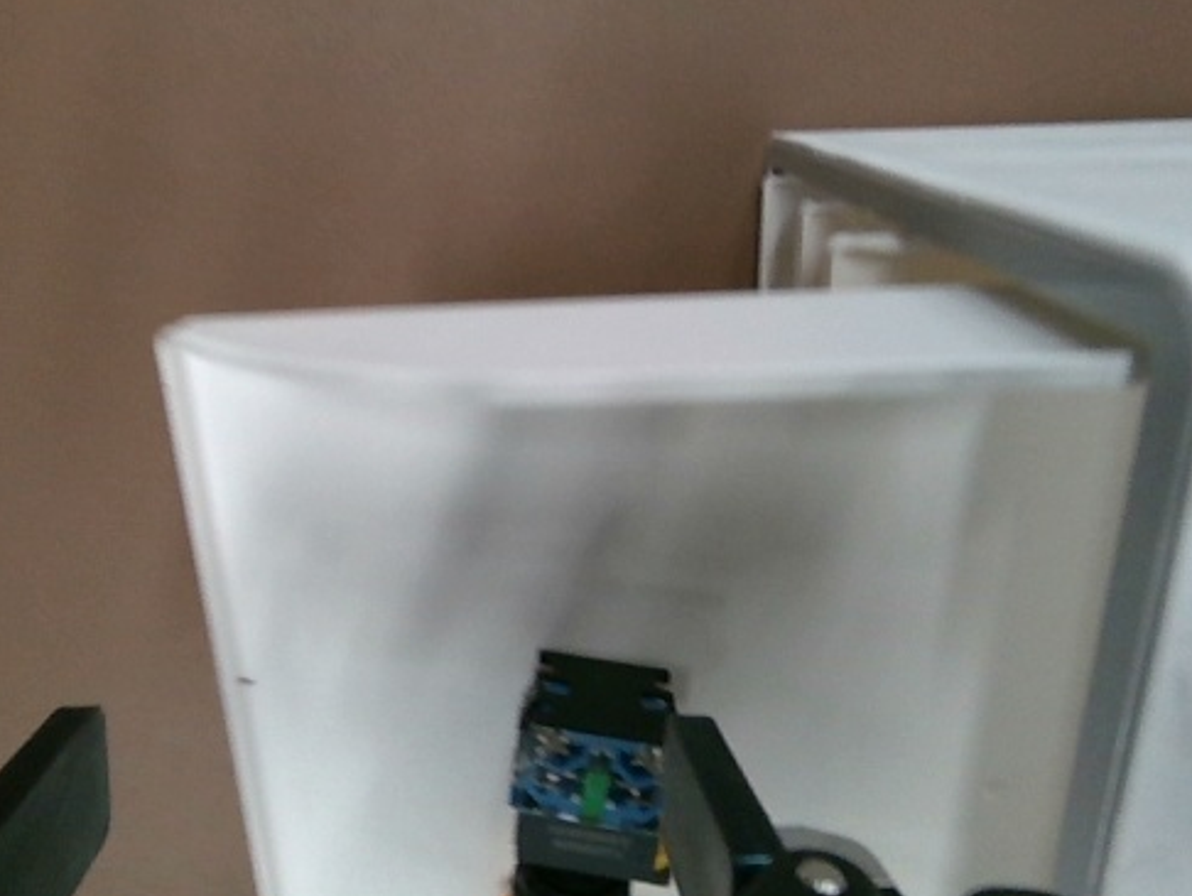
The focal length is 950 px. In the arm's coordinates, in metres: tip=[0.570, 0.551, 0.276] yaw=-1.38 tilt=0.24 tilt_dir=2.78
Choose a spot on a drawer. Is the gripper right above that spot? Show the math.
Drawer: pixel (403, 347)
Going straight down, the gripper lands at: (439, 559)
Offset right in the picture ≈ -0.002 m
Offset up in the picture ≈ 0.060 m
Picture right, in the arm's axes = (cos(yaw), sin(yaw)) = (cos(-1.38), sin(-1.38)) = (0.190, -0.982)
Picture up, in the arm's axes = (-sin(yaw), cos(yaw)) = (0.982, 0.190)
Move = offset right * picture right + offset up * picture up = -0.002 * (0.190, -0.982) + 0.060 * (0.982, 0.190) = (0.059, 0.013) m
Target = tip + move = (0.570, 0.551) + (0.059, 0.013) = (0.629, 0.564) m
Distance to move = sqrt(0.059^2 + 0.013^2) = 0.060 m
Lined up (within 0.02 m)? 0.060 >= 0.02, so no
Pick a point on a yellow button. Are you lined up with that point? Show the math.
Yellow button: pixel (594, 764)
Going straight down, the gripper lands at: (439, 559)
Offset right in the picture ≈ 0.036 m
Offset up in the picture ≈ -0.039 m
Picture right, in the arm's axes = (cos(yaw), sin(yaw)) = (cos(-1.38), sin(-1.38)) = (0.190, -0.982)
Picture up, in the arm's axes = (-sin(yaw), cos(yaw)) = (0.982, 0.190)
Move = offset right * picture right + offset up * picture up = 0.036 * (0.190, -0.982) + (-0.039) * (0.982, 0.190) = (-0.031, -0.043) m
Target = tip + move = (0.570, 0.551) + (-0.031, -0.043) = (0.539, 0.508) m
Distance to move = sqrt((-0.031)^2 + (-0.043)^2) = 0.053 m
Lined up (within 0.02 m)? 0.053 >= 0.02, so no
